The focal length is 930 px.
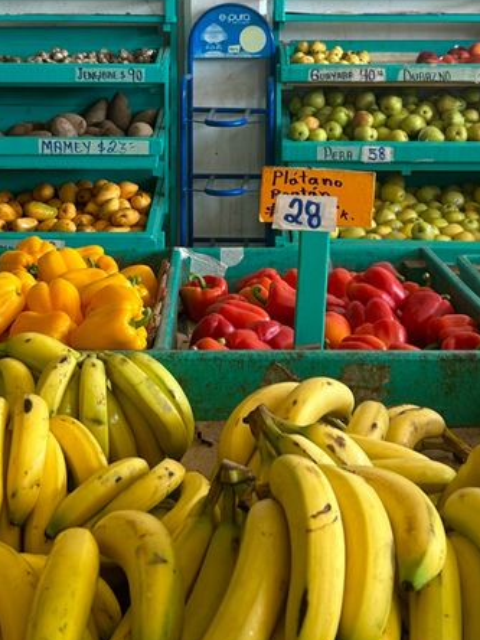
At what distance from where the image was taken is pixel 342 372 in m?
2.13

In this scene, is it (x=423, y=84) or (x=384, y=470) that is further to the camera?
(x=423, y=84)

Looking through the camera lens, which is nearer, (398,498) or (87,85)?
(398,498)

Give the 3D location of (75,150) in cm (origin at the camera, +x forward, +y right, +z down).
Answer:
(448, -81, -83)

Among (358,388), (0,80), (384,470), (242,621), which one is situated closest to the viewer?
(242,621)

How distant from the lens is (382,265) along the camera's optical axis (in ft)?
9.79

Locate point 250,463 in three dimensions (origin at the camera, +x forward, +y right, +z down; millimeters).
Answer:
(1587, 15, 230)

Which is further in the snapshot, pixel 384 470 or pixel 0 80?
pixel 0 80

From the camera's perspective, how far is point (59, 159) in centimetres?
461

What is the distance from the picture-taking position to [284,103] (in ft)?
17.2

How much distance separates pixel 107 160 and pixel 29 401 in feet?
10.4

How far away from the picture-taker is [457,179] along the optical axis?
5.27 meters

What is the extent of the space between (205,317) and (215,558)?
143cm

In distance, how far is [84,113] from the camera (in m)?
5.35

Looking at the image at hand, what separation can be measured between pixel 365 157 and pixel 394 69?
53 cm

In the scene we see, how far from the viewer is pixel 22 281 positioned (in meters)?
2.71

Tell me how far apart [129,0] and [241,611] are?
4765 millimetres

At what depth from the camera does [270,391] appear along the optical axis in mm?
1776

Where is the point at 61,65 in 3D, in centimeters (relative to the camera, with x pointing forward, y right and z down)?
(471, -94, -133)

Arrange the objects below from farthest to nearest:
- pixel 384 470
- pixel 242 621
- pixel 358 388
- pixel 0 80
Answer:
pixel 0 80, pixel 358 388, pixel 384 470, pixel 242 621

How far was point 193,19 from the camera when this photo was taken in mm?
5286

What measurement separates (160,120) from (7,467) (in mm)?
3752

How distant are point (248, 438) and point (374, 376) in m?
0.57
